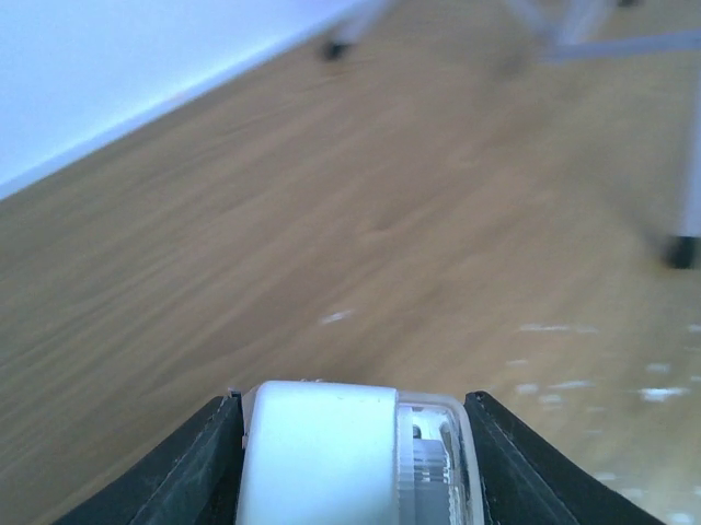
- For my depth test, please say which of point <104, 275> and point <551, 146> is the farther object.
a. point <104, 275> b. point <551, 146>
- b
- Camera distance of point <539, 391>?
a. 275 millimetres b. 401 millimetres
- a
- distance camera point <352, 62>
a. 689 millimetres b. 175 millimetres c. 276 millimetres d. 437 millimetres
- d
